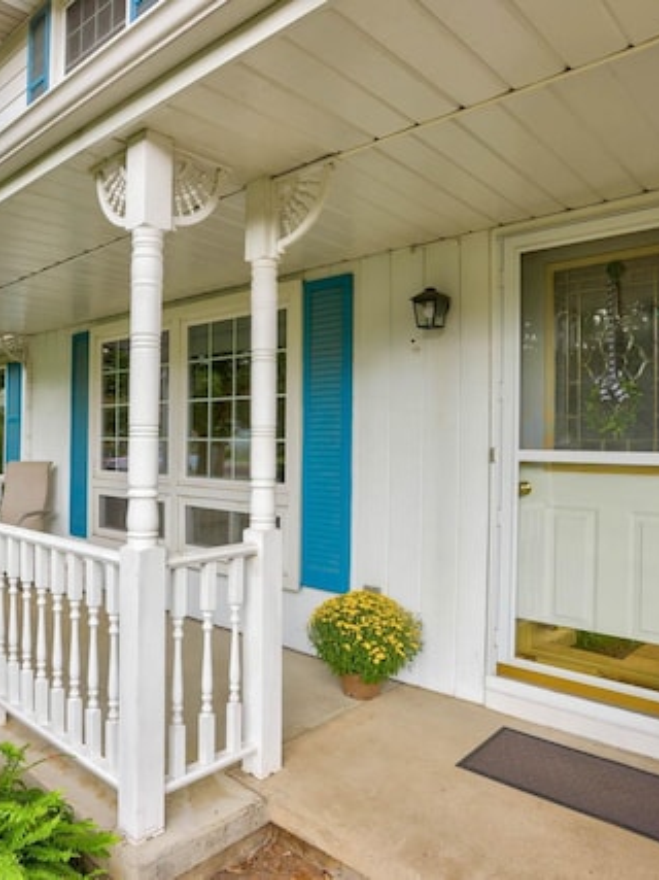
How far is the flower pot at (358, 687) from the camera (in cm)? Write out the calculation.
Edge pixels: (339, 679), (381, 691)
Actual span ≈ 21.3 cm
Span in pixels = √((381 - 339)² + (691 - 679)²) = 44 px
Focal length ≈ 640 px
Depth = focal length × actual span / span in pixels = 640 × 21.3 / 44 = 309.8 cm
